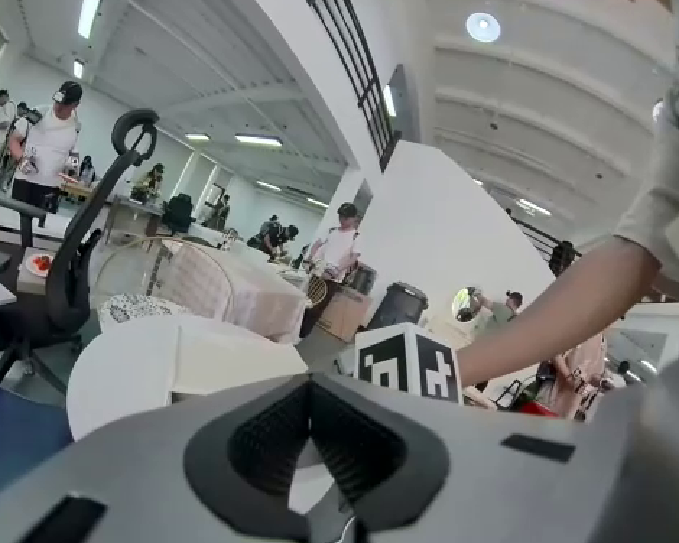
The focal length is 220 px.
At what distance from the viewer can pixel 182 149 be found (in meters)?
4.00

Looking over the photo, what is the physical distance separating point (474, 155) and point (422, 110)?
2.61 m

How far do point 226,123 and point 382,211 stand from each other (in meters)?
3.51

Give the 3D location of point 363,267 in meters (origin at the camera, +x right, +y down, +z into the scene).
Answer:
(0.356, -0.054, 3.245)

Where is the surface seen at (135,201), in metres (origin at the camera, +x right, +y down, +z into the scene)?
(-3.013, -1.064, 2.314)

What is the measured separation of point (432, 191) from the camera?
357.1cm

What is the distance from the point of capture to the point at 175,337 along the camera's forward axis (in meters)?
0.28

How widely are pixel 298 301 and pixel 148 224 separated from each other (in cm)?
324.7

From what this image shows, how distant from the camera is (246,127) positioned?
134.98 inches

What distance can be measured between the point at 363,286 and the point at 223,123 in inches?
162.74

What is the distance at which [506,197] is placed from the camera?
6.28 meters

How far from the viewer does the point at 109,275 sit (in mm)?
1597

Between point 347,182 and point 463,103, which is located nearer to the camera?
point 347,182

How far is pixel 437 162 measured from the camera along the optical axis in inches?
141.92

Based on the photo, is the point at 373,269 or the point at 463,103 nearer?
the point at 373,269

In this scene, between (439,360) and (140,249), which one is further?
(140,249)

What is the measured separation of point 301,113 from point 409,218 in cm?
237.1

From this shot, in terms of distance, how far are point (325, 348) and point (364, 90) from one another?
3.45 meters

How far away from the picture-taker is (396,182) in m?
3.77

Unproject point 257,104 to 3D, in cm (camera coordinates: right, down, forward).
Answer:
(-113.3, -248.7, 258.0)

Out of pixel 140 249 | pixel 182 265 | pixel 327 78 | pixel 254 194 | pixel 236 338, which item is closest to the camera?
pixel 236 338

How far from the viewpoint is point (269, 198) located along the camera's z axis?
548.4 cm

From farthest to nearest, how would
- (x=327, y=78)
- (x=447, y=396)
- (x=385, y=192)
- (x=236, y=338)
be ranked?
(x=385, y=192) → (x=327, y=78) → (x=236, y=338) → (x=447, y=396)
